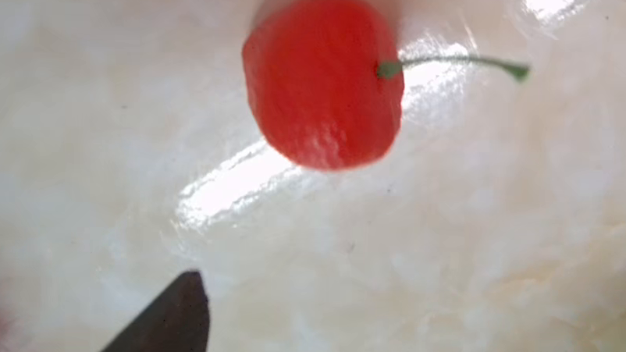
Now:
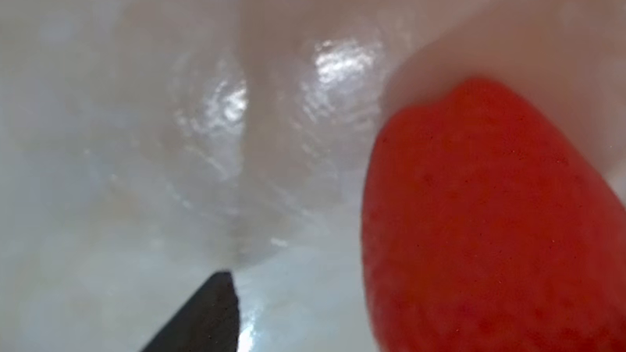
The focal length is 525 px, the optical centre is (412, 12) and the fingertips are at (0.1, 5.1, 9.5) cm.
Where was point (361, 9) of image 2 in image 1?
out of view
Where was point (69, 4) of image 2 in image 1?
out of view
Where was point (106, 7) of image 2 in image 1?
out of view
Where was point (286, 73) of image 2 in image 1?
out of view
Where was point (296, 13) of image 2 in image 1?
out of view
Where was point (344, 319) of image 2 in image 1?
[216, 136]
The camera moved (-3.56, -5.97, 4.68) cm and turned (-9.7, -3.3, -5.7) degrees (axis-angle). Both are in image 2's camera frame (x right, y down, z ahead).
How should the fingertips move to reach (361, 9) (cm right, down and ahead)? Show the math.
In image 1: out of view, so can't triangulate
Estimated depth ≈ 7.9 cm
Right of the camera = (x − centre x) × depth ÷ focal length = (361 − 412) × 7.9 ÷ 525 = -0.8 cm
Down from the camera = (y − centre y) × depth ÷ focal length = (9 − 12) × 7.9 ÷ 525 = 0.0 cm
Offset = (right, down, depth) − fingertips = (-0.8, 0.0, 7.9) − (0.1, 5.1, 9.5) = (-0.9, -5.1, -1.6) cm
Would closing now pinch that exact spot? no
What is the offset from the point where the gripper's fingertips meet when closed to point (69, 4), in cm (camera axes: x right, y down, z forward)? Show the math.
In image 1: out of view, so can't triangulate
Estimated depth ≈ 7.9 cm
Right of the camera = (x − centre x) × depth ÷ focal length = (69 − 412) × 7.9 ÷ 525 = -5.2 cm
Down from the camera = (y − centre y) × depth ÷ focal length = (4 − 12) × 7.9 ÷ 525 = -0.1 cm
Offset = (right, down, depth) − fingertips = (-5.2, -0.1, 7.9) − (0.1, 5.1, 9.5) = (-5.3, -5.2, -1.6) cm
Would closing now pinch that exact spot? no
